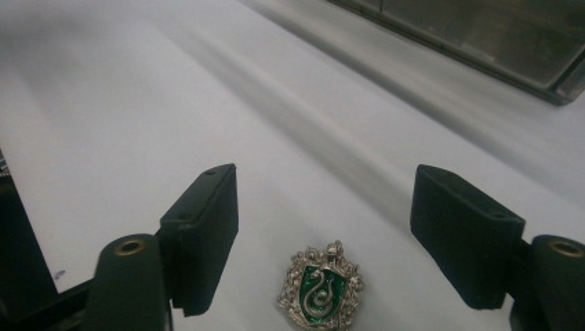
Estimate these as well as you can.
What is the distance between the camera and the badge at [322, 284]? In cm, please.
12.7 centimetres
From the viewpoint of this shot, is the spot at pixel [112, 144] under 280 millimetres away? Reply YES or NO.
YES
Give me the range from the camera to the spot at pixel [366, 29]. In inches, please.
9.2 inches
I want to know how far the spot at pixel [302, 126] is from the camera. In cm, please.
18.8 centimetres
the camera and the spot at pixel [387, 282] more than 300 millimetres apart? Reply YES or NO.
NO
